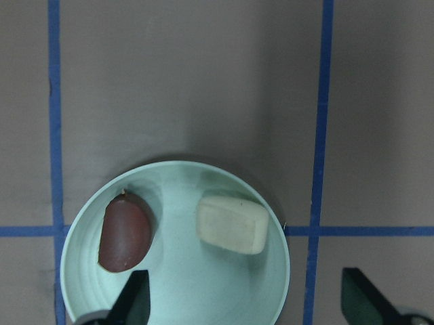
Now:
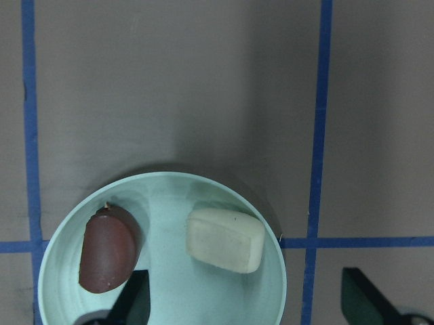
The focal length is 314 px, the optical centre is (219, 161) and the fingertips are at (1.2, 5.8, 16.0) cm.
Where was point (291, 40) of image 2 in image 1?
[296, 40]
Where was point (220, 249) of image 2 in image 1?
[227, 232]
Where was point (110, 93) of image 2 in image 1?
[127, 89]
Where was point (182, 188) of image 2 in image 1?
[193, 177]
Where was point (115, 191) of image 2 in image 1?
[131, 179]
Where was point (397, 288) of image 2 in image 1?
[398, 277]
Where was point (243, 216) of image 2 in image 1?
[249, 203]
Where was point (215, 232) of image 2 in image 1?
[223, 216]
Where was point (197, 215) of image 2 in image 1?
[206, 201]
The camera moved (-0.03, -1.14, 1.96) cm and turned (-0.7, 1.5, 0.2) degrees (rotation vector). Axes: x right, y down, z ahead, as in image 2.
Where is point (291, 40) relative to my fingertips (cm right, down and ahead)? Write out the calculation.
In image 1: (296, 40)
Lens distortion: small
With the camera's turn undone = (296, 40) rotated by (0.7, -1.5, -0.2) degrees = (287, 36)
Parallax in x = 287 - 291 = -4 px, too small to triangulate
Estimated depth ≈ 26.4 cm
Right of the camera = (x - centre x) · depth / focal length = (291 - 219) · 26.4 / 314 = 6.1 cm
Down from the camera = (y - centre y) · depth / focal length = (40 - 161) · 26.4 / 314 = -10.2 cm
From the fingertips = (right, down, depth) - fingertips = (6.1, -10.2, 26.4) - (1.2, 5.8, 16.0) = (4.9, -16.0, 10.4) cm
Between the fingers? no
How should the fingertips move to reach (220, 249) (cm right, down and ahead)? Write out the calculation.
In image 1: (227, 232)
Lens distortion: small
With the camera's turn undone = (227, 232) rotated by (0.7, -1.5, -0.2) degrees = (219, 228)
Parallax in y = 228 - 249 = -21 px
Pixels from centre = 228 - 161 = 67 px
Depth = (focal length · move down - pixels from centre · move ahead) / parallax = (314 · (-1.14) - 67 · 1.96) / (-21) = (-357.96 - 131.32) / (-21) = -489.28 / (-21) = 23.3 cm
Right of the camera = (x - centre x) · depth / focal length = (220 - 219) · 23.3 / 314 = 0.1 cm
Down from the camera = (y - centre y) · depth / focal length = (249 - 161) · 23.3 / 314 = 6.5 cm
From the fingertips = (right, down, depth) - fingertips = (0.1, 6.5, 23.3) - (1.2, 5.8, 16.0) = (-1.1, 0.7, 7.3) cm
Between the fingers? no
